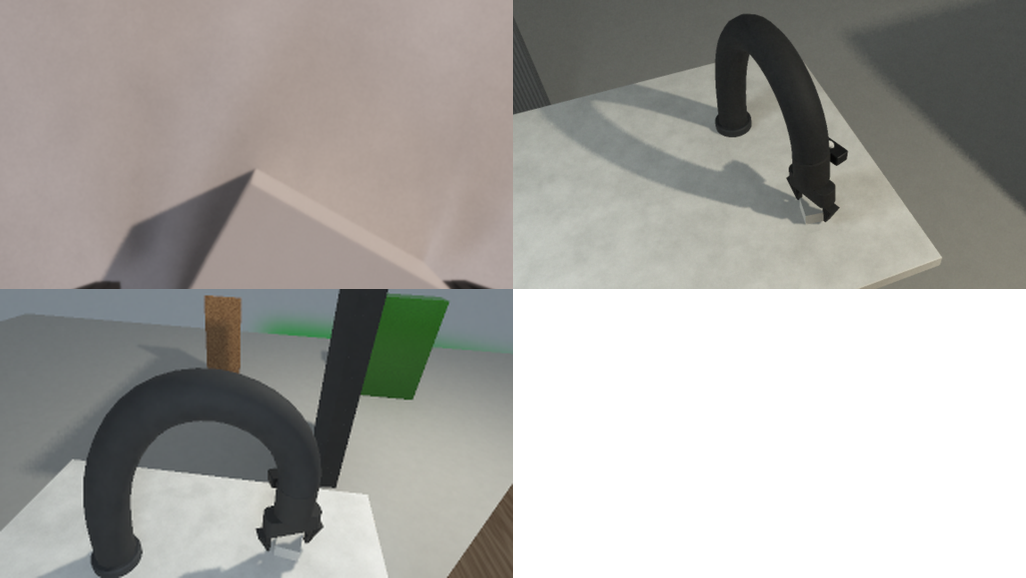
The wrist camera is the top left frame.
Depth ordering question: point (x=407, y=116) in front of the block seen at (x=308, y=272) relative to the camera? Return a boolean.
False
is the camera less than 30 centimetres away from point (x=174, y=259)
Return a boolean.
True
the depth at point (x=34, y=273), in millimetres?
About 145 millimetres.
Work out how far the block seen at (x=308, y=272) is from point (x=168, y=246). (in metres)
Somewhere around 0.045 metres.
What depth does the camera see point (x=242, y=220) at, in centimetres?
Looks like 11.3 centimetres.
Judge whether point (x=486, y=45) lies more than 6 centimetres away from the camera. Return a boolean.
True
